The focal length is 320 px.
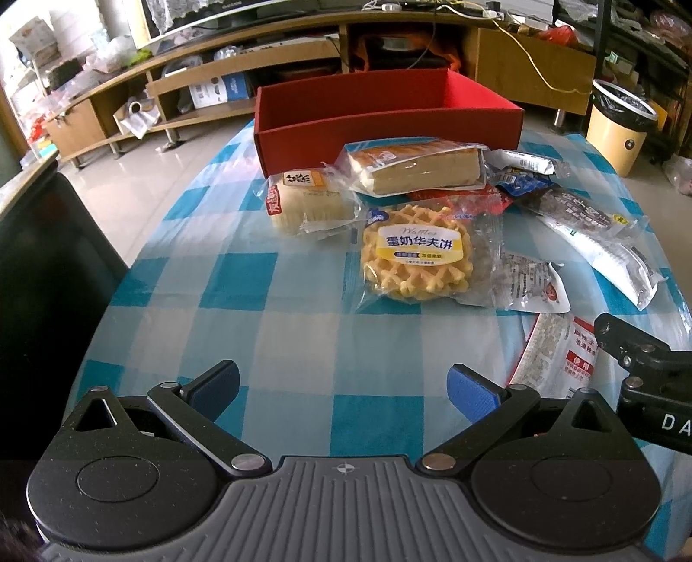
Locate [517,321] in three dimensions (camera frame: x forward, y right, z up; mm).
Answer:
(212, 126, -20)

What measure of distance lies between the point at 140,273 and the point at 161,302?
5.6cm

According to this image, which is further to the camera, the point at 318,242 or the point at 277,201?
the point at 318,242

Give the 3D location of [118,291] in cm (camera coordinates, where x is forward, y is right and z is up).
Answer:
(26.8, -22.8, 0.2)

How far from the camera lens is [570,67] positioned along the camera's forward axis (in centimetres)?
63.8

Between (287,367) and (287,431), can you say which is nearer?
(287,431)

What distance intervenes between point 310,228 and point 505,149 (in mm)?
257

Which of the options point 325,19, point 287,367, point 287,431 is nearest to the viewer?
point 287,431

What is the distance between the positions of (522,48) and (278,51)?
2.395 feet

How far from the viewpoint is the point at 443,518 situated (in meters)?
0.043

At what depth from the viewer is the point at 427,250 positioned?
0.208 meters

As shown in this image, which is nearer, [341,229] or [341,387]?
[341,387]

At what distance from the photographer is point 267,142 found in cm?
27.5

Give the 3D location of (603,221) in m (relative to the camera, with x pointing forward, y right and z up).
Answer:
(0.219, 0.234, 0.066)

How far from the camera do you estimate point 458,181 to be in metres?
0.259

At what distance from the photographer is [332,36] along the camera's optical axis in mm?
724

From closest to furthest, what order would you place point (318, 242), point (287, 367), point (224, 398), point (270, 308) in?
1. point (224, 398)
2. point (287, 367)
3. point (270, 308)
4. point (318, 242)

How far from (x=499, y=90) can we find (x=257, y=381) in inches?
41.68

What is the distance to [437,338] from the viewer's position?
21.3cm

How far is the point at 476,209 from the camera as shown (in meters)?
0.235

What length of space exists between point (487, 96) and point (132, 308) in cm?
46.6

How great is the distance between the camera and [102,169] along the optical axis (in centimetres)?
113.4

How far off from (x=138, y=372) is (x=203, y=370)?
0.063 meters
